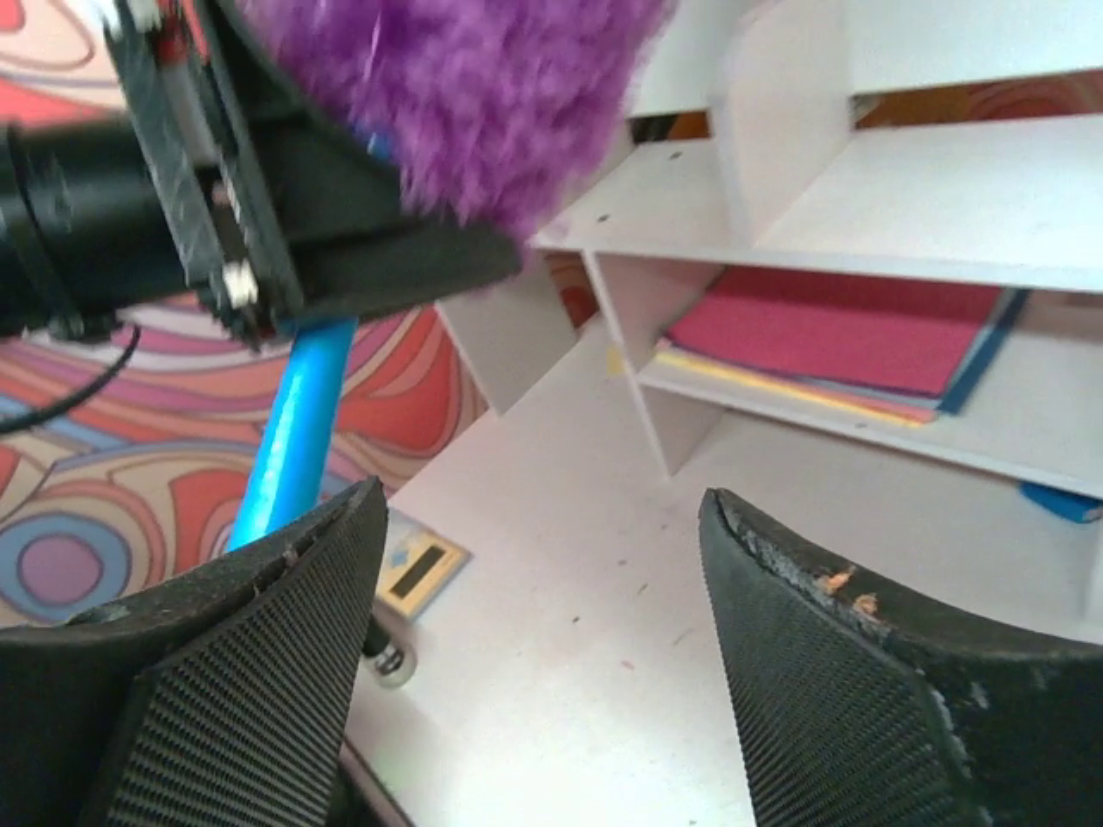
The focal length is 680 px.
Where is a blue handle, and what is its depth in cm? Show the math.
Location: (285, 481)
Opposite edges: (265, 427), (328, 447)
Apparent size = sqrt((328 - 265)^2 + (447 - 427)^2) = 66 px
Actual size ≈ 2.0 cm
Depth = focal length * actual size / apparent size = 680 * 2.0 / 66 = 20.6 cm
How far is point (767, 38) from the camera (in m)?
0.351
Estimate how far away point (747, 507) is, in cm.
12.8
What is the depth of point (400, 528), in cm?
68.8
